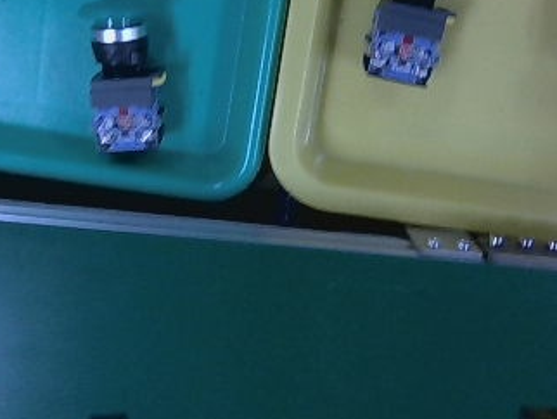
Please report the distance between the lens and the surface at [52, 120]. Report lengths in inches. No need to be exact.
17
Give the 3D distance separating the surface at [52, 120] and the surface at [230, 80]. Report lengths in inches. No need to be exact.
4
Need depth of the surface at [115, 37] from the camera. Report lengths in inches. No need to be exact.
16
What's the camera depth reading for the surface at [184, 16] in inches? No need to be exact.
17
Say how far the surface at [422, 163] is from the surface at [184, 16]. Report lengths in inches. No need to be exact.
6
Length of the straight line joining the surface at [115, 37] and the surface at [417, 85] in inches? No need to be exact.
6
